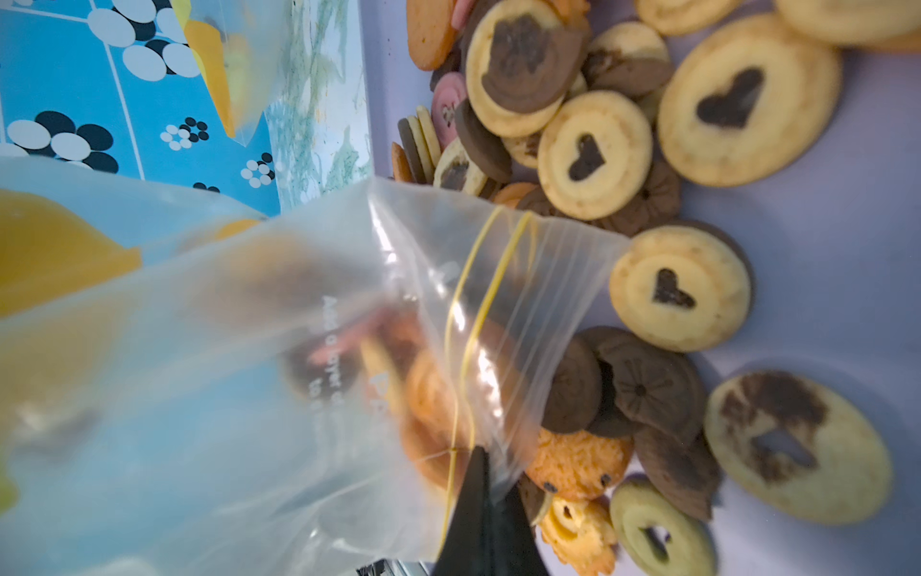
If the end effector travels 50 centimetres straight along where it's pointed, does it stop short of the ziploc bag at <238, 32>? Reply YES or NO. NO.
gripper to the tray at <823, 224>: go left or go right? Right.
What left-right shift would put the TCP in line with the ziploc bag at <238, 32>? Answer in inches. Left by 9.8 inches.
